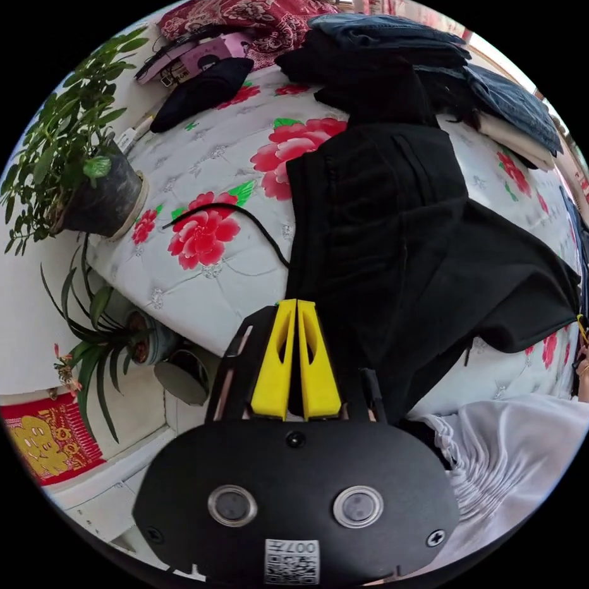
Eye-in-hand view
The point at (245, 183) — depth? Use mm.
245 mm

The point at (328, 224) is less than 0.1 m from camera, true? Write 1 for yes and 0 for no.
0

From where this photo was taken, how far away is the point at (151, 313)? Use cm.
26.0 cm

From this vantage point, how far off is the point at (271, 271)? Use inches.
8.9 in

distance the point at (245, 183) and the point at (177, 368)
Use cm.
77.5 cm

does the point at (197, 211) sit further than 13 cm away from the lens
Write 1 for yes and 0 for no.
1

